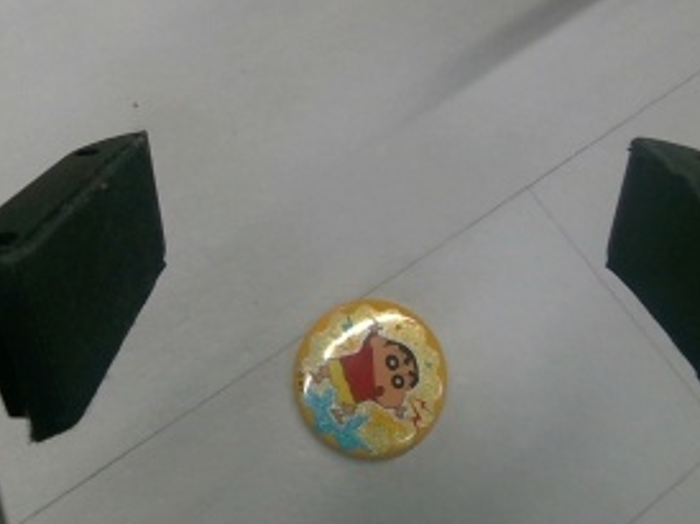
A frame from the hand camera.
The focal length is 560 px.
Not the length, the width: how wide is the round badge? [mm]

~42 mm

